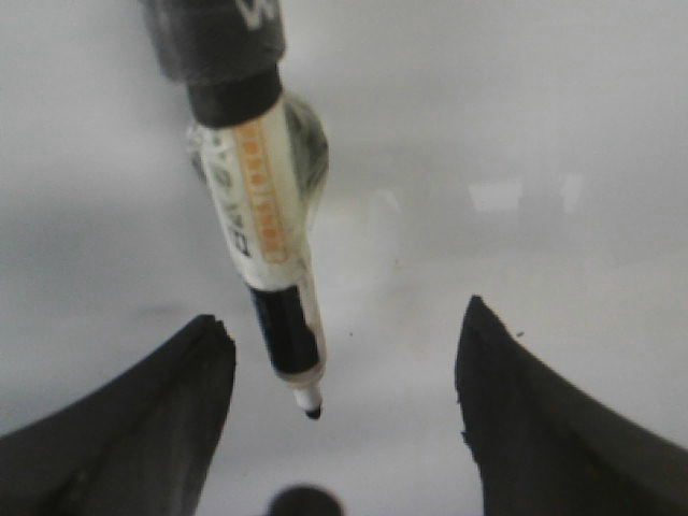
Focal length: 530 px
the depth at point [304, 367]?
Approx. 5.4 in
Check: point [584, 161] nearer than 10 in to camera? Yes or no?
Yes
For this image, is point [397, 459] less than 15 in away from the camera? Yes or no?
Yes
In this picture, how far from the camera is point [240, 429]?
Approx. 7.8 in
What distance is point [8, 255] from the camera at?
Approx. 5.6 in
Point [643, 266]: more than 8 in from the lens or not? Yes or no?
No
